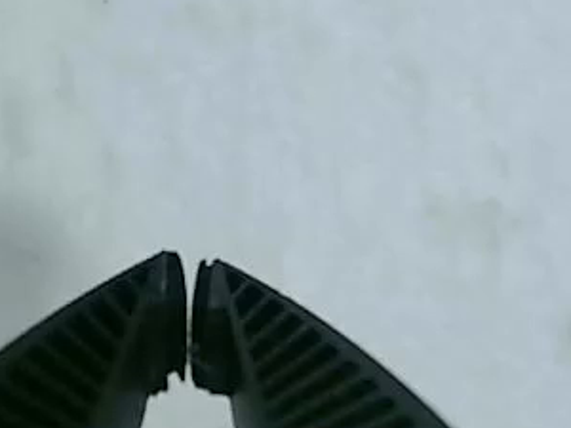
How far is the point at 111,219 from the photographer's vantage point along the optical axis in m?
0.17

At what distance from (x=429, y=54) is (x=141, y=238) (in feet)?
0.29

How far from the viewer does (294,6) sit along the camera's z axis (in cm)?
19.9

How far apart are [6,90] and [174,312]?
6.9 centimetres

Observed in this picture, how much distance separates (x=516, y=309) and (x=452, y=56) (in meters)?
0.07

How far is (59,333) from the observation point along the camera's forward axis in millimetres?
113

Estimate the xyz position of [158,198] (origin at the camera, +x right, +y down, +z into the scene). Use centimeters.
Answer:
(-2.7, -0.3, 18.0)

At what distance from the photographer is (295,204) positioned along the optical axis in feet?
0.65

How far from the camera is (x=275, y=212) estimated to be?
0.637 ft

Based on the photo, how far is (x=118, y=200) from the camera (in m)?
0.18

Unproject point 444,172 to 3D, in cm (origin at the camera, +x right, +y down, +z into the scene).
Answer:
(4.0, -1.1, 21.6)

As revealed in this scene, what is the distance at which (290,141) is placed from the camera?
19.6 centimetres

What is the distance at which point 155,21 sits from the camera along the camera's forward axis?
183 millimetres

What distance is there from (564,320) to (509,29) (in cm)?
7.7

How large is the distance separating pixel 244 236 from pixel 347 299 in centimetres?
3.0

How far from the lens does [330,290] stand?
0.20 meters

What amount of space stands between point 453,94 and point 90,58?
3.68 inches

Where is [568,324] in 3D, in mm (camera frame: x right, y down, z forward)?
(73, 28, 231)
